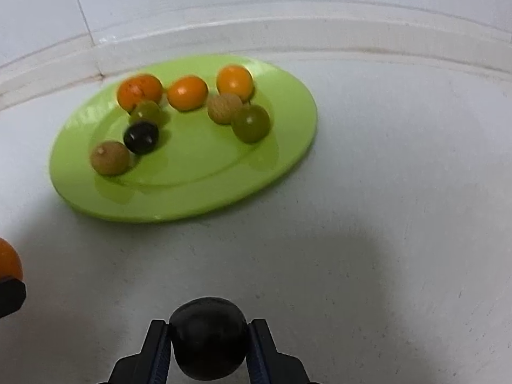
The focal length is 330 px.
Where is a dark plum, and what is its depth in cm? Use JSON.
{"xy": [208, 337], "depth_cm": 10.4}
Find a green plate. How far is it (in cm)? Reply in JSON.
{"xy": [272, 176], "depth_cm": 18.9}
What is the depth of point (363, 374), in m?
0.133
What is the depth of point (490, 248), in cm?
15.3
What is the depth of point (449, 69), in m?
0.283
